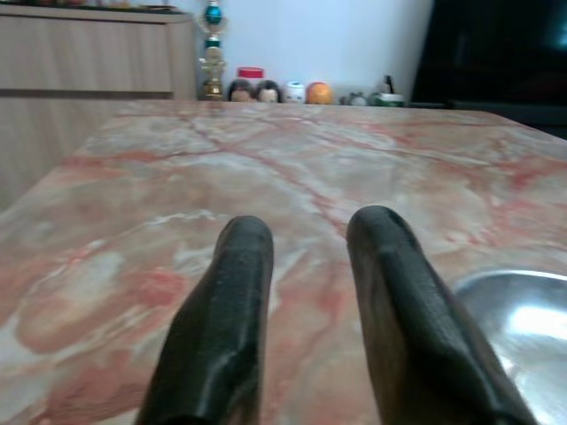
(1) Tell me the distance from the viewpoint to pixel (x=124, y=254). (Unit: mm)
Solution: 296 mm
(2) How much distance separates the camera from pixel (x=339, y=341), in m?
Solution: 0.230 m
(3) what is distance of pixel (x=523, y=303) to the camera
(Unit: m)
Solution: 0.241 m
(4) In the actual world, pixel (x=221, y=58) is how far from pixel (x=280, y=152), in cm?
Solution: 93.7 cm
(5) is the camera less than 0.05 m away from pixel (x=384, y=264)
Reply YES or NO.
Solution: NO
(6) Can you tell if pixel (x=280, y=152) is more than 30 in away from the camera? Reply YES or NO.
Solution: NO
